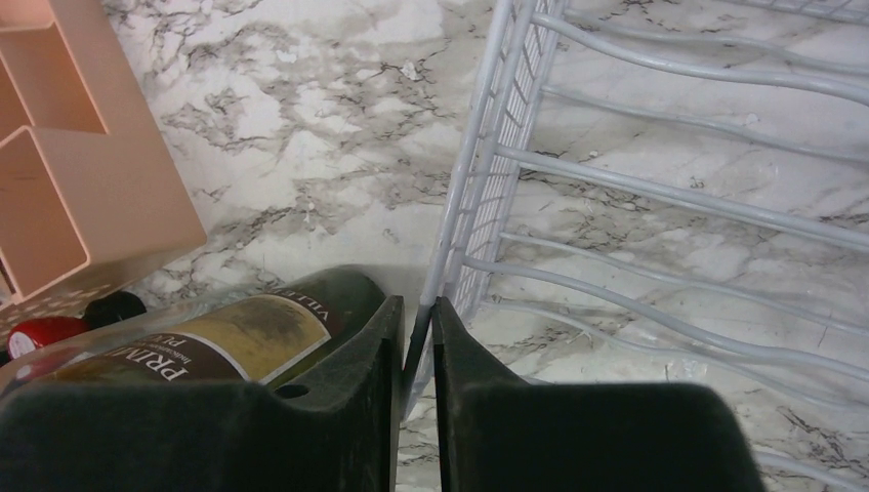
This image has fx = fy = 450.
Carrying the rack at <526, 190> to the bottle at <257, 342> means a horizontal move to the left in the frame.
Vertical direction in the photo, the bottle at <257, 342> to the rack at <526, 190>: up.
the bottle at <257, 342> is the destination; in depth from the camera, the rack at <526, 190> goes closer
